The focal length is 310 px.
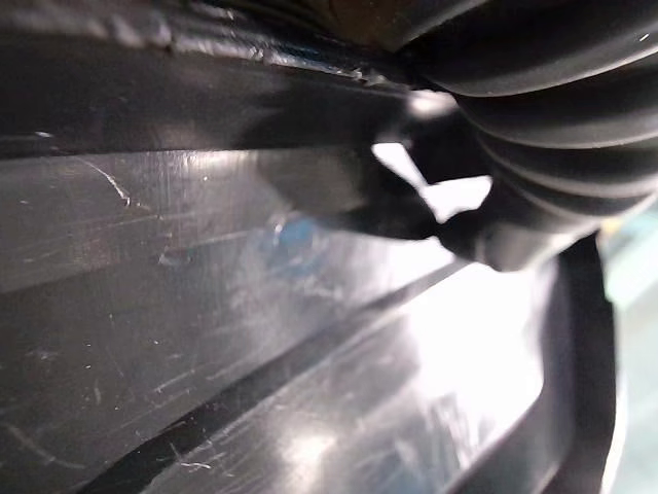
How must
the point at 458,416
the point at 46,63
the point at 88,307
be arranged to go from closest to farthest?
1. the point at 46,63
2. the point at 88,307
3. the point at 458,416

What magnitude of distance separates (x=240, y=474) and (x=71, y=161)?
8.6 cm

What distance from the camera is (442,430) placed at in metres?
0.129

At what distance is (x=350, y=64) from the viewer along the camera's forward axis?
0.064 m

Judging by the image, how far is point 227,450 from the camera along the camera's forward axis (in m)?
0.082

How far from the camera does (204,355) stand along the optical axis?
79 millimetres

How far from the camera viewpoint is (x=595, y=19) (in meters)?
0.048

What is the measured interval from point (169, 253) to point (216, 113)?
0.033 metres

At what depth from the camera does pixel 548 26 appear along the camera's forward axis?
5.2 centimetres

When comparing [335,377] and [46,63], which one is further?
[335,377]

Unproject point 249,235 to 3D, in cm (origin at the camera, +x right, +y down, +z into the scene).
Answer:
(-2.4, -0.6, 8.6)

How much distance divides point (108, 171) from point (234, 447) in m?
0.073

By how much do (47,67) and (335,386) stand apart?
0.098m

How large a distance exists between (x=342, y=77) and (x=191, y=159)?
0.128 feet

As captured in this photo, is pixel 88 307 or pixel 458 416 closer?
pixel 88 307

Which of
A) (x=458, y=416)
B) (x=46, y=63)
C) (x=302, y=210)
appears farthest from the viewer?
(x=458, y=416)

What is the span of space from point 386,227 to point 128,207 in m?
0.082

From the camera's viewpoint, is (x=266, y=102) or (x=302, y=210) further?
(x=302, y=210)

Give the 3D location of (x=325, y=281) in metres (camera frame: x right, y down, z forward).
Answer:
(-0.004, 0.008, 0.102)

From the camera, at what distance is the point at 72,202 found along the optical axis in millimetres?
61

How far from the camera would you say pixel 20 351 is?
0.056 m

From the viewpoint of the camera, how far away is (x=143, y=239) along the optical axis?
0.224 feet

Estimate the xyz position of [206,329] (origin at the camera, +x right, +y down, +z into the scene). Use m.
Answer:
(-0.034, 0.019, 0.079)
